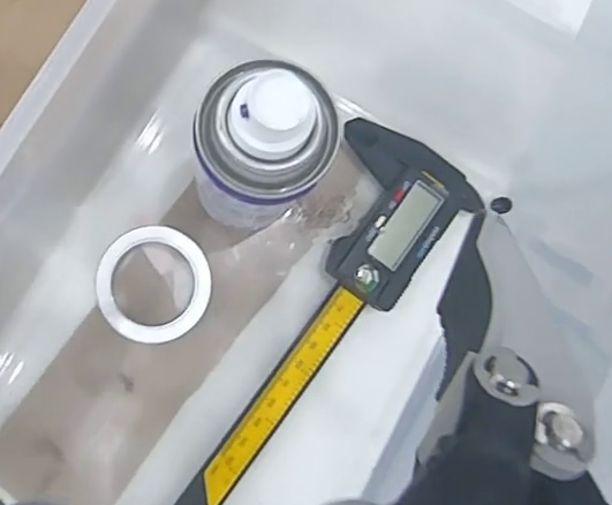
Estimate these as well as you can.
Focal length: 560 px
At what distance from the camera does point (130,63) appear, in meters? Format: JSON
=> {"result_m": 0.198}
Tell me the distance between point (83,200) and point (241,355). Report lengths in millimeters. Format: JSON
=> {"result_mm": 99}
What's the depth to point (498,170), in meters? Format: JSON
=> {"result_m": 0.274}
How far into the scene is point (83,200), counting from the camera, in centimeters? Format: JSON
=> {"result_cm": 23.6}
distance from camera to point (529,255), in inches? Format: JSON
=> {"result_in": 10.2}
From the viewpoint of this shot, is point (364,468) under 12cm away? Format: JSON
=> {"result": false}
